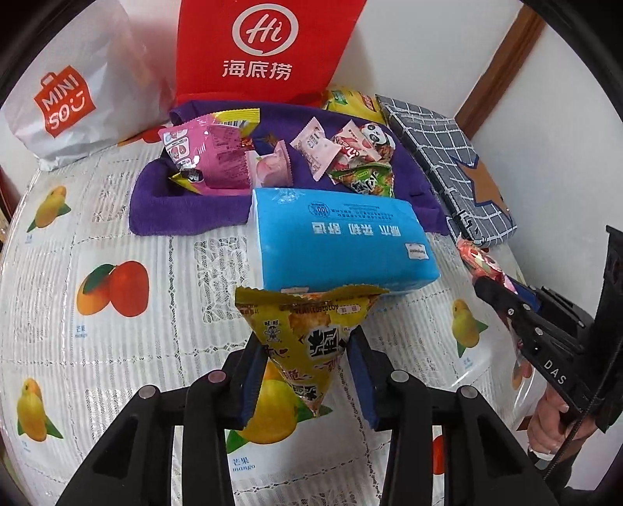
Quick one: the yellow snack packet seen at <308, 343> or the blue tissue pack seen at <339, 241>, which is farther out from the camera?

blue tissue pack

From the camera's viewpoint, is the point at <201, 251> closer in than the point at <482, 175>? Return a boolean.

true

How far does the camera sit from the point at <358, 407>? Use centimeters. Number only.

17.0

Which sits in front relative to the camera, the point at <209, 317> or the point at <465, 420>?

point at <465, 420>

